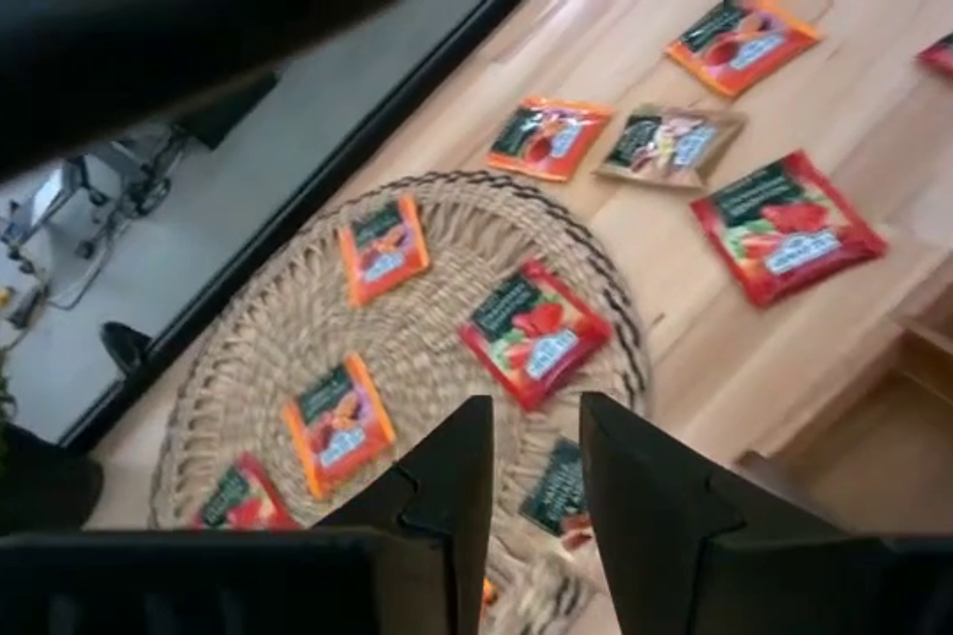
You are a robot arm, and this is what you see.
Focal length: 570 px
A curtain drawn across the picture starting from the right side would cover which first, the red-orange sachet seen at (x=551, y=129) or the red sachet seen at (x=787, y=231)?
the red sachet

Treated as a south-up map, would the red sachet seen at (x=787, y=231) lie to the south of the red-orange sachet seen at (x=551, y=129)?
no

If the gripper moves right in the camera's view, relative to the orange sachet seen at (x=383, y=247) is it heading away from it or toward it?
away from it

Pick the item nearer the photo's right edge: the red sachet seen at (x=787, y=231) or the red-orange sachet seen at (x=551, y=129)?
the red sachet

